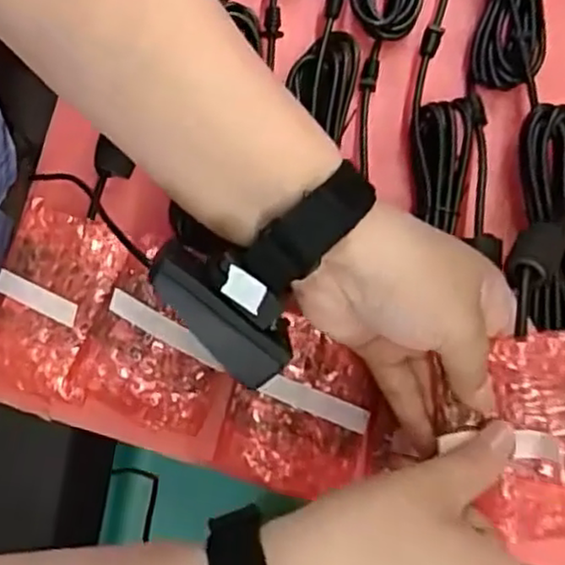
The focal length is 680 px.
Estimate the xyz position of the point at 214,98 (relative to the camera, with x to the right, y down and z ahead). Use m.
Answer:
(-0.028, -0.076, 0.272)

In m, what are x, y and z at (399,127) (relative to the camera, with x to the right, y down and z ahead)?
(0.068, -0.093, 0.407)

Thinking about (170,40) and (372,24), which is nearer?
(170,40)

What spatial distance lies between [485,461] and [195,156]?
0.183 meters

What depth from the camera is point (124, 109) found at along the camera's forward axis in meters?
0.287

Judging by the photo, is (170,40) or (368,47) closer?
(170,40)

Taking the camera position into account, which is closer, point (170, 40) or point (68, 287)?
point (170, 40)

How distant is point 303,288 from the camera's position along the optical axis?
12.20 inches

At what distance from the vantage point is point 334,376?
389mm

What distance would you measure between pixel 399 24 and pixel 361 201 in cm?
15.9

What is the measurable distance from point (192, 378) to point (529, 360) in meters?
0.163

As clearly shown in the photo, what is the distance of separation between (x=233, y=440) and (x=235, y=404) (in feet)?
0.059

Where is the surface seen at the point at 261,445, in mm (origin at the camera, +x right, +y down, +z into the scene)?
(-14, 83, 382)

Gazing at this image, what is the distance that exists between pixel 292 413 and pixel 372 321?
10.4cm

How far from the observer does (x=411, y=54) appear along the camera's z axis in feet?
1.342

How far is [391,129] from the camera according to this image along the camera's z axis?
0.408 metres

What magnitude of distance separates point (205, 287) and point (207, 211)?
0.036 m

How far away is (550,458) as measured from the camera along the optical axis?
0.347m

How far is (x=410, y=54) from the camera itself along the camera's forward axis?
1.342 feet

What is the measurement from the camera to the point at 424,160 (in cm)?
40.4

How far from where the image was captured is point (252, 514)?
11.94 inches
